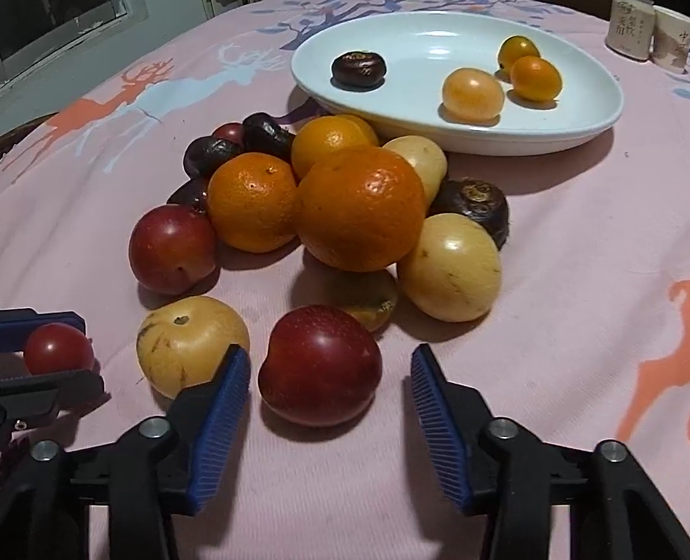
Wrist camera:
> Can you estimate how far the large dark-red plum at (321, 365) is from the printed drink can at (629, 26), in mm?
547
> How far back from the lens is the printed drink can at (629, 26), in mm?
318
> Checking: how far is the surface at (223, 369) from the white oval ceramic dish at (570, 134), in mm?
195
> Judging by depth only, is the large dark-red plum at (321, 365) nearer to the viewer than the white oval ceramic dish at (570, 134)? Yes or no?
yes
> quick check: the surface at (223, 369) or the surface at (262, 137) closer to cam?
surface at (223, 369)
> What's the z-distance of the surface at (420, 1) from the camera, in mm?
490
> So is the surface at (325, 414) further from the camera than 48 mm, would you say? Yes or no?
yes
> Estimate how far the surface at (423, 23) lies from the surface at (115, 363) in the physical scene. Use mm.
388
